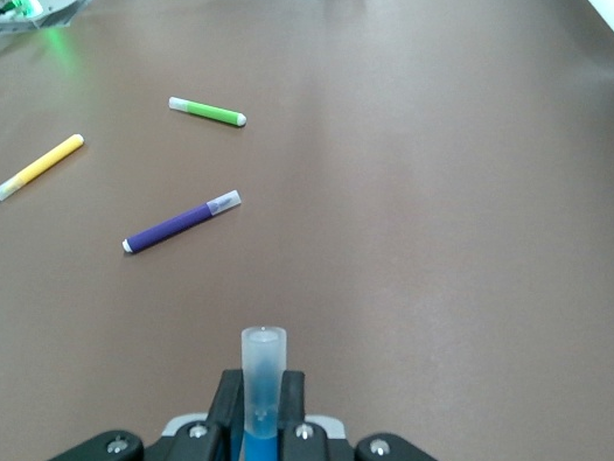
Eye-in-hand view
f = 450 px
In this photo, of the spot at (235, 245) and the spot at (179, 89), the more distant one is the spot at (179, 89).
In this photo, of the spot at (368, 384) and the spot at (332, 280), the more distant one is the spot at (332, 280).
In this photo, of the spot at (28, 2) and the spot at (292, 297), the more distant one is the spot at (28, 2).
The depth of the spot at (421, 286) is 39.6 centimetres.
